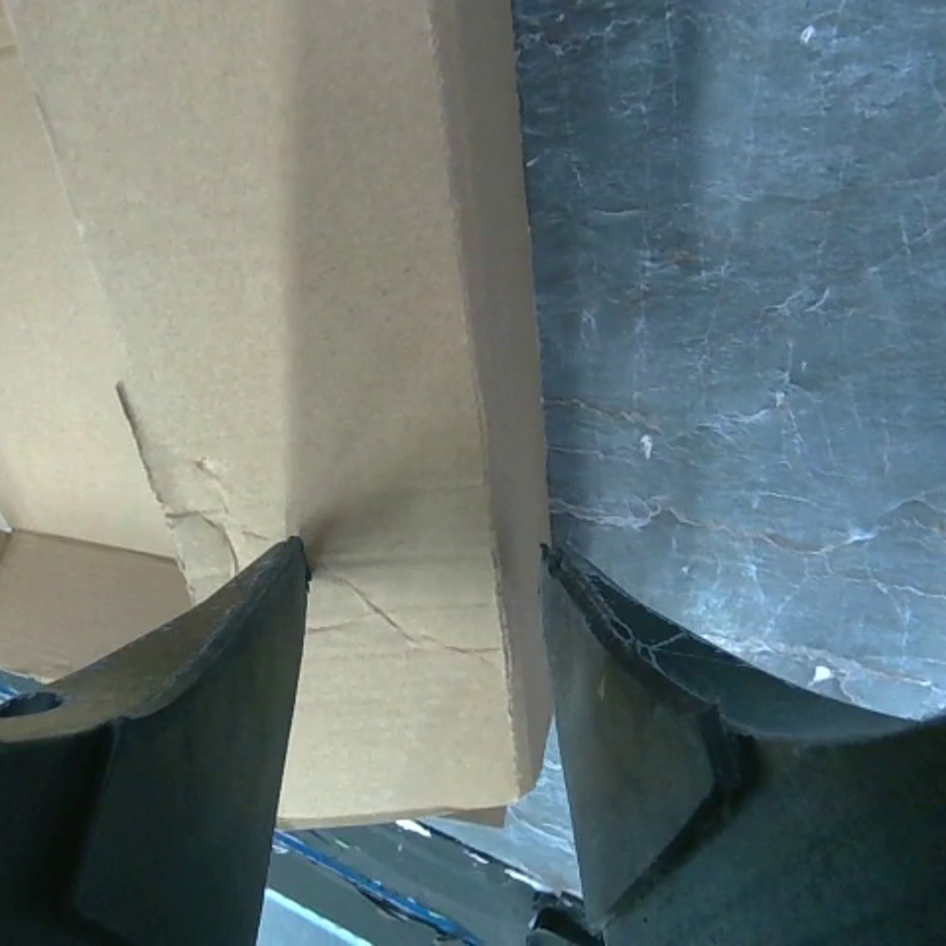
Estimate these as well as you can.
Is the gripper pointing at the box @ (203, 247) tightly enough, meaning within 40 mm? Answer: No
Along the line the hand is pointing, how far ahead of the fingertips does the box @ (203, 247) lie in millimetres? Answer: It's 26 mm.
